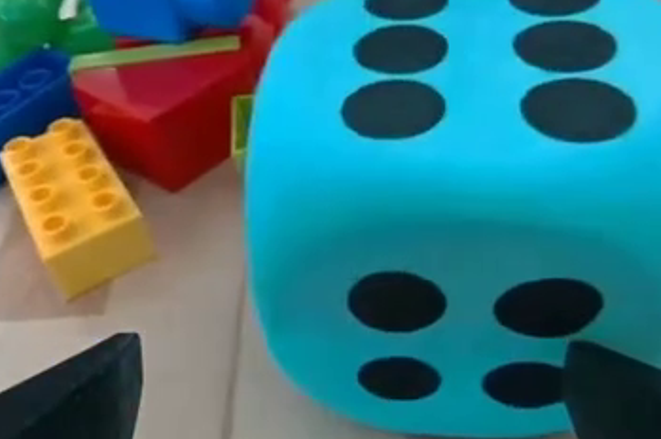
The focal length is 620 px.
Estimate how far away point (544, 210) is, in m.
0.089
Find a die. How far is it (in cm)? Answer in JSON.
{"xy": [483, 159], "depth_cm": 9.1}
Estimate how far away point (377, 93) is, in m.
0.105
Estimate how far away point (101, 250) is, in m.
0.186
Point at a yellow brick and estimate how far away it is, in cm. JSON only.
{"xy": [80, 210], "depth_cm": 18.9}
